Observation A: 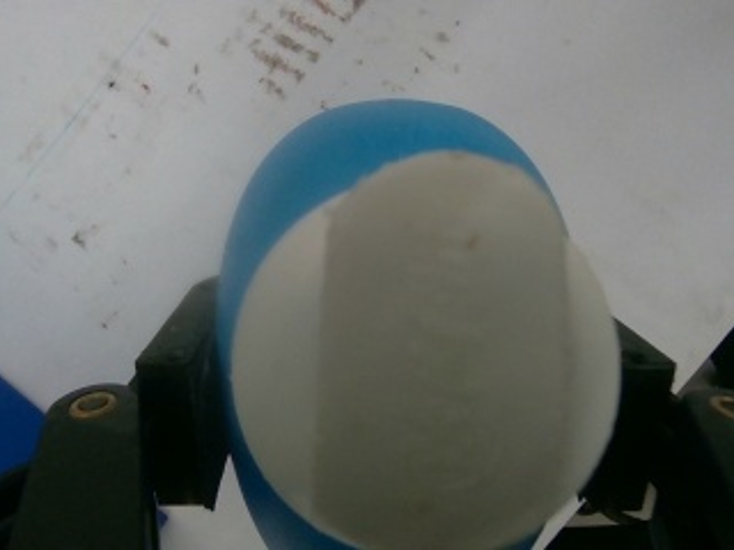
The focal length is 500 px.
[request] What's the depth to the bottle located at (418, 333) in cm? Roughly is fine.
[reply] 6
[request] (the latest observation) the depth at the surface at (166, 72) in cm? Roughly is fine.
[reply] 23
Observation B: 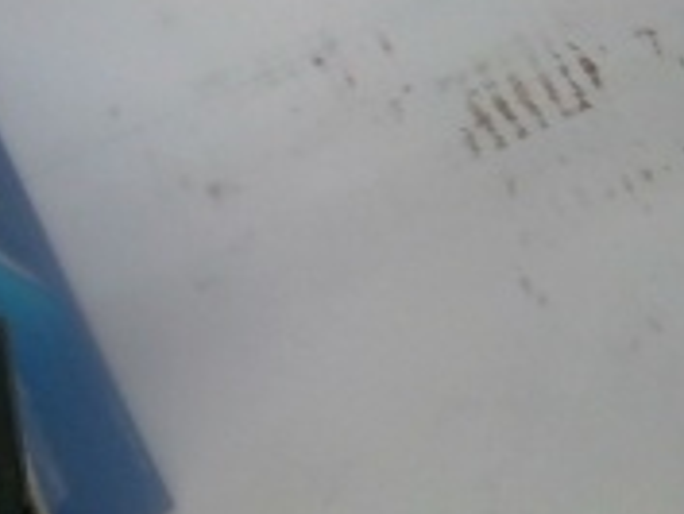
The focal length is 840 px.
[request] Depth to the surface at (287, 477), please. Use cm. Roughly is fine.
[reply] 36
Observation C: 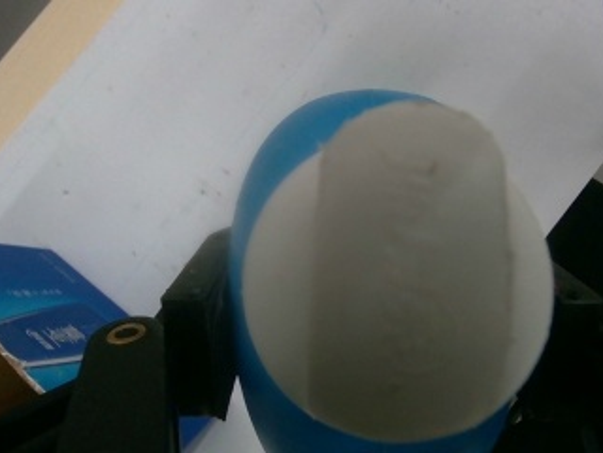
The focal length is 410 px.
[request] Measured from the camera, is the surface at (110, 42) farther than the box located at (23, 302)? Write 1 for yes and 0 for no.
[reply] 1
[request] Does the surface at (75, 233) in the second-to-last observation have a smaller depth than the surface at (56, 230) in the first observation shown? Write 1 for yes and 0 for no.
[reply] 0
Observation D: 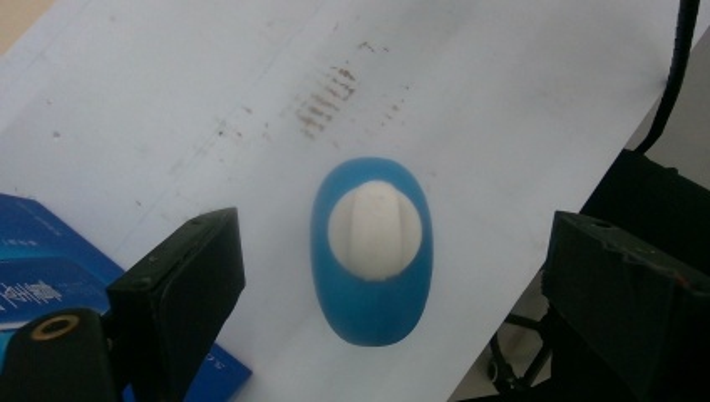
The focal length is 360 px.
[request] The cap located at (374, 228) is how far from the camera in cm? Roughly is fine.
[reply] 12
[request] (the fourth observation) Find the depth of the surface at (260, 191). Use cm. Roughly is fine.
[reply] 32
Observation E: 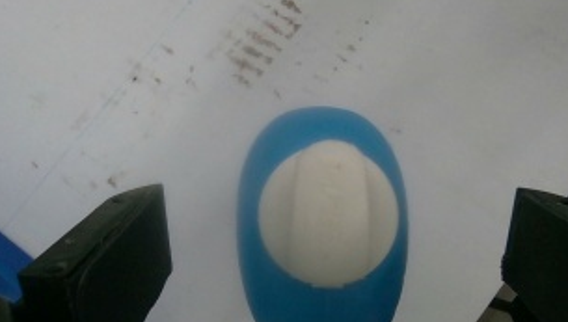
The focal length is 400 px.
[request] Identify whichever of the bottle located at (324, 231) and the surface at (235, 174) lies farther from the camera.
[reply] surface at (235, 174)
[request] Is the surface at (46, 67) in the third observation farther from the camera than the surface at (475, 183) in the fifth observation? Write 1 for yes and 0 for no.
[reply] 1
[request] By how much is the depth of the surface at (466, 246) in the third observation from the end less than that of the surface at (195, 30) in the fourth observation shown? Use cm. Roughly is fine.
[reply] 28
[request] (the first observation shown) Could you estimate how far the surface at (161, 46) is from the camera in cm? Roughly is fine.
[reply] 23
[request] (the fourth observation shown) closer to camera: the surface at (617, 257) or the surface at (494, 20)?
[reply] surface at (617, 257)
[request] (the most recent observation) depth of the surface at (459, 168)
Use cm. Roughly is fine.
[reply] 28
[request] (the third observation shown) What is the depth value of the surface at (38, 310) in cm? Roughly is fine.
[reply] 32
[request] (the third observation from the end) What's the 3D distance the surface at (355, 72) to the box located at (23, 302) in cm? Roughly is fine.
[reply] 36
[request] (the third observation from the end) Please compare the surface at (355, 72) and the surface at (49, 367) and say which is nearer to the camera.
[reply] surface at (49, 367)
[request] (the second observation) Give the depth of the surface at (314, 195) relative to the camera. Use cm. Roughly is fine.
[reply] 38
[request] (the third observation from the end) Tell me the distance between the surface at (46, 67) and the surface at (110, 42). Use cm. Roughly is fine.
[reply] 8
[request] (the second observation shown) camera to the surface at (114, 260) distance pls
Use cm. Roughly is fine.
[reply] 36
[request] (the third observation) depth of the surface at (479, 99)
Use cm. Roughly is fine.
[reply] 40
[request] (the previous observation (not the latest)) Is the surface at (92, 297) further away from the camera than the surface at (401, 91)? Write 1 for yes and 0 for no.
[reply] 0
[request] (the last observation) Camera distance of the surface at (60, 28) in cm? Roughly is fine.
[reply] 30
